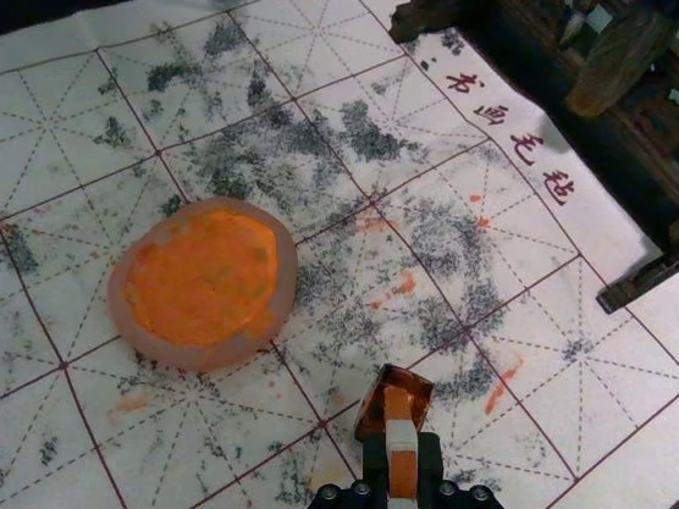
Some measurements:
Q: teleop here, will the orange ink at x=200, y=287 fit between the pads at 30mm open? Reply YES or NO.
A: NO
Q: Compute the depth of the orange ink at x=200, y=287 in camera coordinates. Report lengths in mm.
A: 261mm
